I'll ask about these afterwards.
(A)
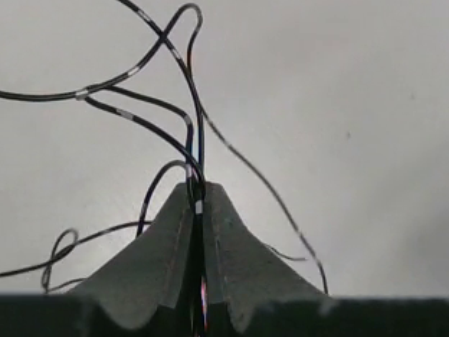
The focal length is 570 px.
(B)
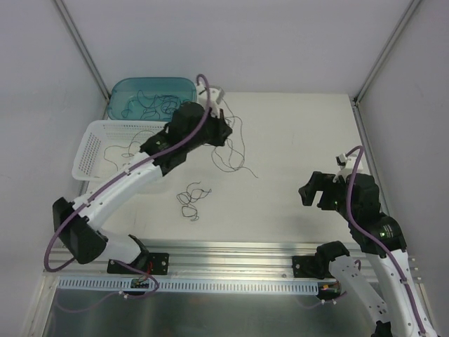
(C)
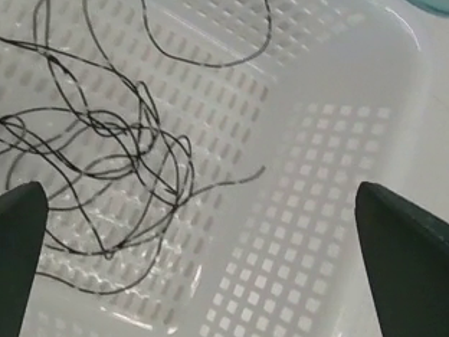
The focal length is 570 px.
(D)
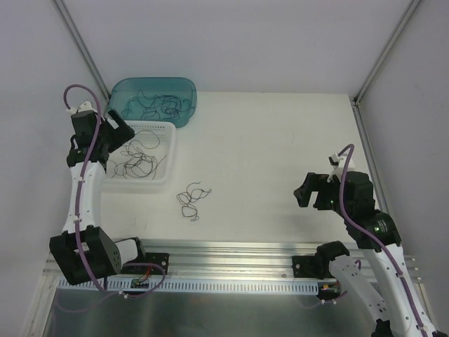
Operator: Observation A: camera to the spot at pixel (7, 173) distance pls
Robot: about 38.5cm
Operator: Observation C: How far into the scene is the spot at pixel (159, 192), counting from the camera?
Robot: about 35.6cm
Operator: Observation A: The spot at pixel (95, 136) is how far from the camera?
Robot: about 40.7cm
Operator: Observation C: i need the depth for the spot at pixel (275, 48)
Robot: about 36.1cm
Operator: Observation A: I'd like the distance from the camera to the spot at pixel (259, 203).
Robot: about 43.0cm
